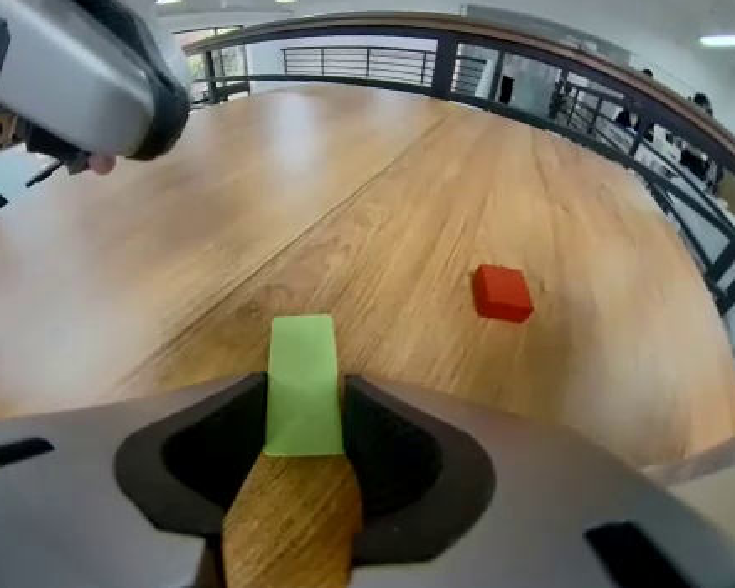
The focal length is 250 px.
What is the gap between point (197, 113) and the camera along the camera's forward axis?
40.8 cm

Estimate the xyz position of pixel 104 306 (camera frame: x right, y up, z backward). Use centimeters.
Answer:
(-17.4, -1.6, -11.6)

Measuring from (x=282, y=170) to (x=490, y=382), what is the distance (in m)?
0.265

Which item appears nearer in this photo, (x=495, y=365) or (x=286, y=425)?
(x=286, y=425)

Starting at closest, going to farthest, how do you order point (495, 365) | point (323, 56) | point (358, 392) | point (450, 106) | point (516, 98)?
point (358, 392) < point (495, 365) < point (450, 106) < point (516, 98) < point (323, 56)

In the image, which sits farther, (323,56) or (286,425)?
(323,56)

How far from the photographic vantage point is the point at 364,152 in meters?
0.295

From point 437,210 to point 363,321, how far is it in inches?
5.36

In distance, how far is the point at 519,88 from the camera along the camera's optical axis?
4.374 metres

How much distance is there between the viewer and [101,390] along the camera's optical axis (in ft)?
0.290

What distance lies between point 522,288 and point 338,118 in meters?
0.418

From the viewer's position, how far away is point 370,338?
0.139 m

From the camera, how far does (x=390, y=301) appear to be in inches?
6.14

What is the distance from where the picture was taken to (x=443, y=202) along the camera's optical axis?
9.23 inches

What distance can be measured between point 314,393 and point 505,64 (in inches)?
279.22

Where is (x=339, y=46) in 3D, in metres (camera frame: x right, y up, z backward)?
(-0.359, 6.271, -4.695)

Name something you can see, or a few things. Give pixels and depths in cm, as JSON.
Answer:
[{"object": "small red cube block", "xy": [502, 294], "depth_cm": 15.0}, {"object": "green block", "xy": [301, 383], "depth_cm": 11.0}]

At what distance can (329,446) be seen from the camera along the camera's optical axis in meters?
0.105
